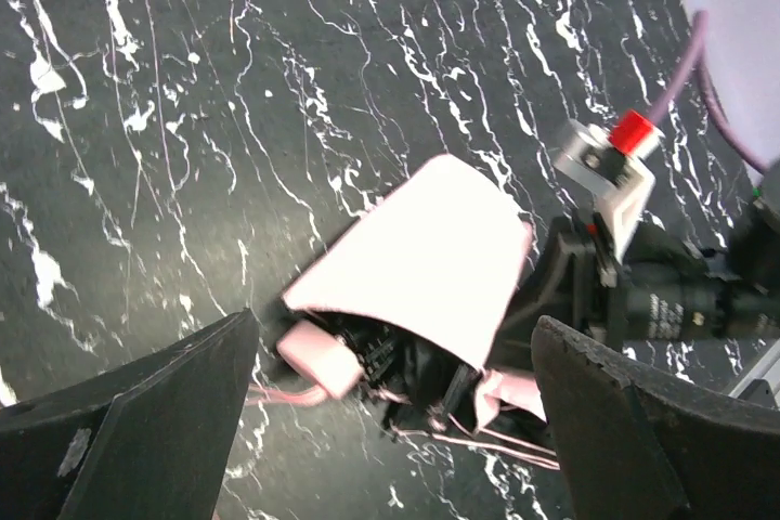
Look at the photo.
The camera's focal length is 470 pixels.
Does the pink fabric at (420, 268) surpass 7 cm in width?
Answer:
yes
What's the distance from my viewpoint to the pink fabric at (420, 268) in centimetres? Number only.
Answer:
26
